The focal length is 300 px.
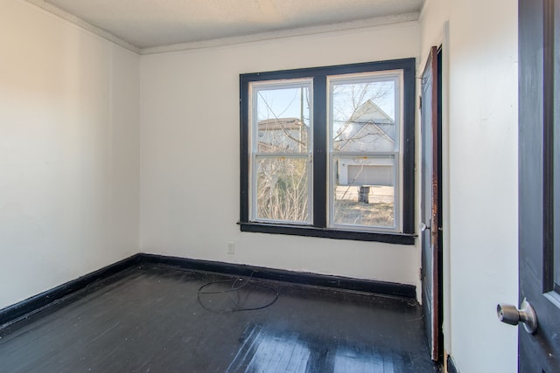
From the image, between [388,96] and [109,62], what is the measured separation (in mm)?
2948

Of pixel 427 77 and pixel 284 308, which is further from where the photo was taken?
pixel 284 308

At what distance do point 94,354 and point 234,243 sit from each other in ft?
5.38

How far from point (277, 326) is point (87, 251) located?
6.92 feet

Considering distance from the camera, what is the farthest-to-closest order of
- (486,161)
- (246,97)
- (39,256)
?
(246,97) → (39,256) → (486,161)

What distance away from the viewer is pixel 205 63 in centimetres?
342

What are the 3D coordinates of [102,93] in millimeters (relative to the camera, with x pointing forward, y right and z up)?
(3191, -1881, 994)

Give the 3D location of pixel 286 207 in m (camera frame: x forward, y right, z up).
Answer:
(3.27, 0.07, -0.23)

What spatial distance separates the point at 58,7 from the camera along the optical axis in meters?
2.66

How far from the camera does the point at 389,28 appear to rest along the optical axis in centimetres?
282

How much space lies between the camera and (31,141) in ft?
8.28

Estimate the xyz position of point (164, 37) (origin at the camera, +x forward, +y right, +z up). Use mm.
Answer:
(3309, -1276, 1637)

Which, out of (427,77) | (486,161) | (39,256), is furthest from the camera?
(39,256)

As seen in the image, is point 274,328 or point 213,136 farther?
point 213,136

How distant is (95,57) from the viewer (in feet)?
10.2

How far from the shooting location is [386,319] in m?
2.48

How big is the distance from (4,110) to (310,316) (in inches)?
115

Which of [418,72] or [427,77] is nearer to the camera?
[427,77]

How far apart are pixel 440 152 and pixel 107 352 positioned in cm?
256

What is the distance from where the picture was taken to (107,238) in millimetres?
3289

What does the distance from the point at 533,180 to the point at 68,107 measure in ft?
11.3

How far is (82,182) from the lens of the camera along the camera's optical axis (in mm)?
3002

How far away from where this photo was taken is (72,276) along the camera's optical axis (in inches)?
114
